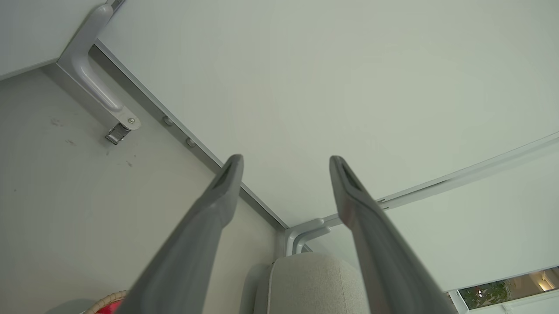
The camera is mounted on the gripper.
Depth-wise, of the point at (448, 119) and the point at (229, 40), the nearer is the point at (229, 40).
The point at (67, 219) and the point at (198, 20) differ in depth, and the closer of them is the point at (67, 219).
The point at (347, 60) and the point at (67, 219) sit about 0.698 metres from each other.
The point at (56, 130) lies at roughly 0.435 metres from the camera.
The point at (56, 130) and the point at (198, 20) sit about 0.397 metres from each other.
